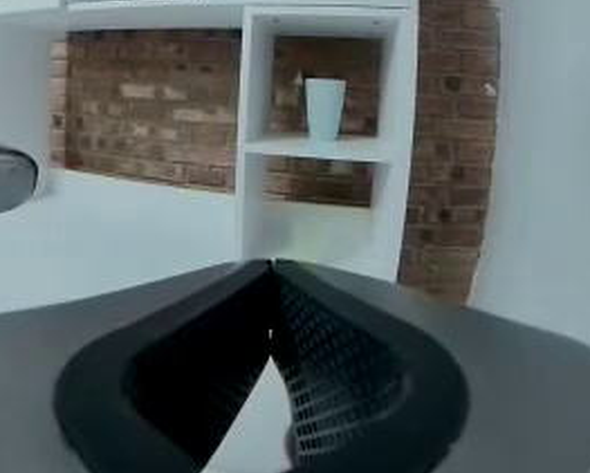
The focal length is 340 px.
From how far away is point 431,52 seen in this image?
766 mm

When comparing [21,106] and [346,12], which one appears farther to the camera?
[21,106]

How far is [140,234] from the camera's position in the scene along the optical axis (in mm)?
790

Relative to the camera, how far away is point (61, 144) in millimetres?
981

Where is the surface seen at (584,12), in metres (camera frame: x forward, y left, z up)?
(0.440, -0.573, 0.365)

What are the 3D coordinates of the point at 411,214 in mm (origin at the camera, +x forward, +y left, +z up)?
(950, -325, 51)

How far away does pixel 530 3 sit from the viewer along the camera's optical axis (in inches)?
22.82

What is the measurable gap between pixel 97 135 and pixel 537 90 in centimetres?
123.2

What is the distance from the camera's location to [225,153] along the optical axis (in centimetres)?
92.3

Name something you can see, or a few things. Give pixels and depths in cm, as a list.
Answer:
- brick wall [146, 115]: 90.4 cm

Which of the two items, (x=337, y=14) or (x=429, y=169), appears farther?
(x=429, y=169)

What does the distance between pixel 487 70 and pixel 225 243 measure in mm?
813

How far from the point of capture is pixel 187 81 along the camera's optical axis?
85.1 centimetres

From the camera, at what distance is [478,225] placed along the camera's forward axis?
94.8 cm

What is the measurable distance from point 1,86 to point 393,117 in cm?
97.6

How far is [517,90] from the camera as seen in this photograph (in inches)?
28.10

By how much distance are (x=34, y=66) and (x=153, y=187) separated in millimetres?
513

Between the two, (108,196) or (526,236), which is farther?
(108,196)
